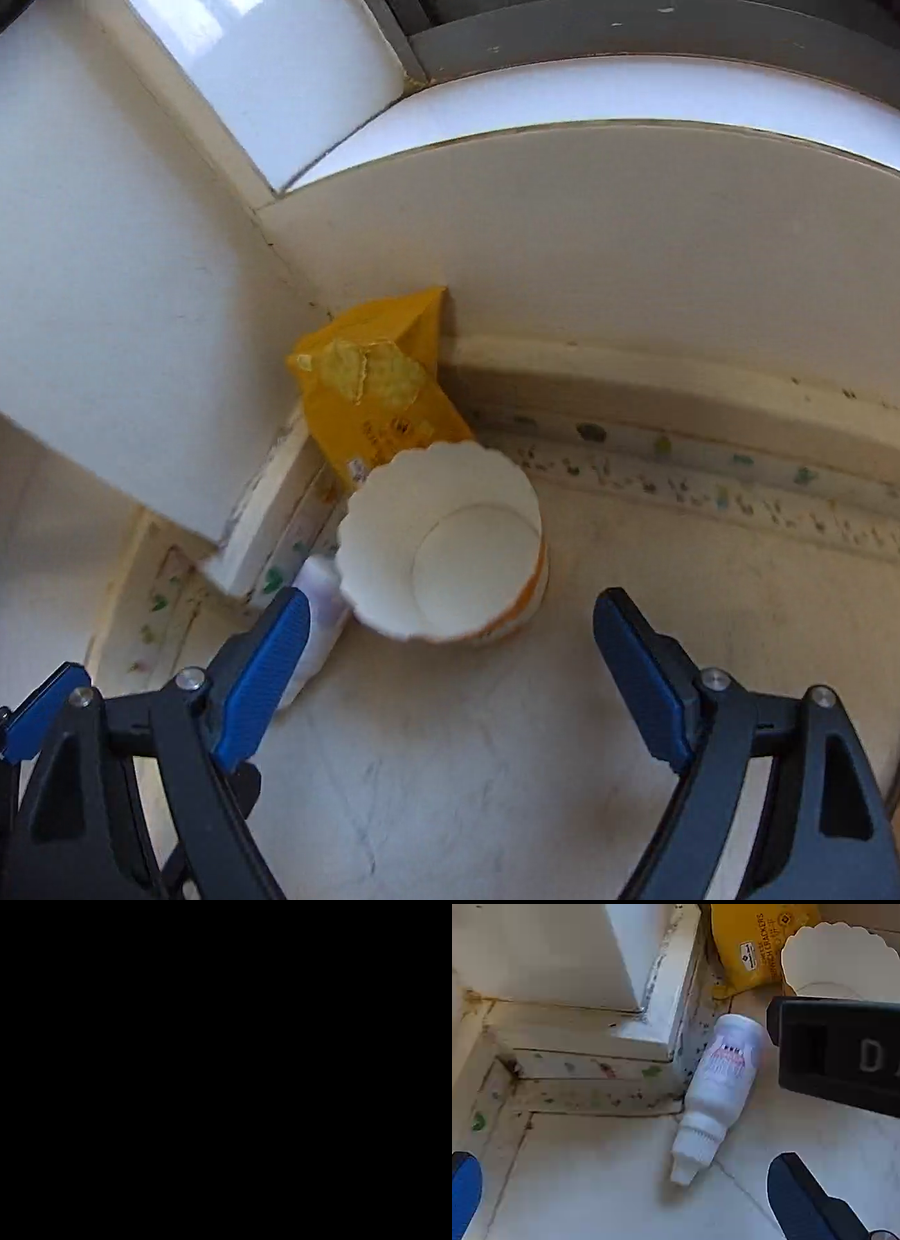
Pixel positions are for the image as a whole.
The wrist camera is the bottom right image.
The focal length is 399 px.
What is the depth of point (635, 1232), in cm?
12.6
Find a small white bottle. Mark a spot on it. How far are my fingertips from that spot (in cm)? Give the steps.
Where the fingertips would meet: pixel (618, 1155), depth: about 13.1 cm
Small white bottle: pixel (719, 1088), depth: about 12.5 cm
Forward = object depth - fingertip depth = 12.5 - 13.1 = -0.6 cm
Right of the fingertips: about 3.2 cm
Down from the fingertips: about -2.3 cm
Straight-line distance = sqrt(forward^2 + right^2 + down^2) = sqrt((-0.6)^2 + 3.2^2 + (-2.3)^2) = 4.0 cm
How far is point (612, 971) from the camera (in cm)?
12.2
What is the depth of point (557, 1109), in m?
0.157
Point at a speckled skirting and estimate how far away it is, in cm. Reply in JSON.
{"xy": [595, 1066], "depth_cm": 14.1}
